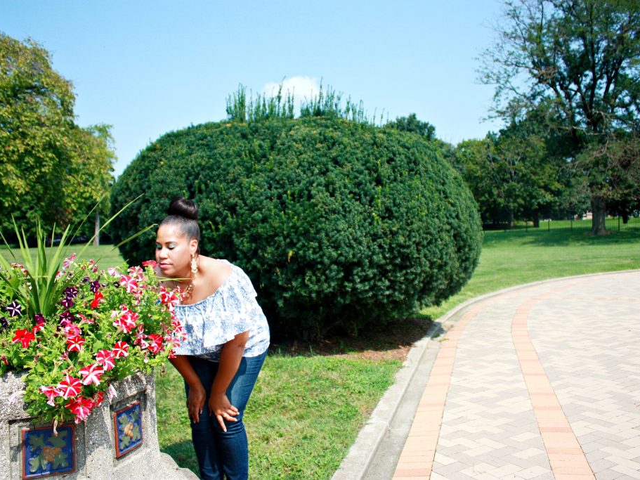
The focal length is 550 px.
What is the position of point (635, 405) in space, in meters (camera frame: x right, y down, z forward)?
(2.83, 1.48, 4.93)

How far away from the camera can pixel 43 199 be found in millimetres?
24023

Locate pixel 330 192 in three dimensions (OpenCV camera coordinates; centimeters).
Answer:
(12, -54, 623)

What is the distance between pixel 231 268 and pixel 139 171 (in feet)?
15.7

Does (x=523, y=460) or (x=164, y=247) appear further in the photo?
(x=523, y=460)

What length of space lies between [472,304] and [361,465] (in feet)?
27.5

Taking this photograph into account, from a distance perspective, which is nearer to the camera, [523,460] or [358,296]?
[523,460]

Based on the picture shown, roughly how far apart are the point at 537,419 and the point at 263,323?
2.82 meters

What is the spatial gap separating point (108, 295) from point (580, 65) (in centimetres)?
3368

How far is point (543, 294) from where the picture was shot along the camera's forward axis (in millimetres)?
12462

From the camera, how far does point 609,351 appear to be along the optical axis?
690 cm

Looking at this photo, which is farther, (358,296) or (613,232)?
(613,232)

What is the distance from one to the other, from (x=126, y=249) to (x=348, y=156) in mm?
3250

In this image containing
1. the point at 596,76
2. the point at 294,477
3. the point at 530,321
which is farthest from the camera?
the point at 596,76

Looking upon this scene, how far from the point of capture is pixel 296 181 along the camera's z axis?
6.24 metres

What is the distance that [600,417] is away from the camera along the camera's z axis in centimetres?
466

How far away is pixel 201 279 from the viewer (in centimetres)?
306

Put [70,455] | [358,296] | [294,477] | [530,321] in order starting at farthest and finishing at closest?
[530,321]
[358,296]
[294,477]
[70,455]

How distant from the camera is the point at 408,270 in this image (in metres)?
6.41

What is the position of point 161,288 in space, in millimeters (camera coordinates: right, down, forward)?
(-827, 252, 2838)

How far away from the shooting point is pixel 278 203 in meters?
6.16

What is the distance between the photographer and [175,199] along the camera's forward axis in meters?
3.26

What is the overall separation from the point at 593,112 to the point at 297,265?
28.8m
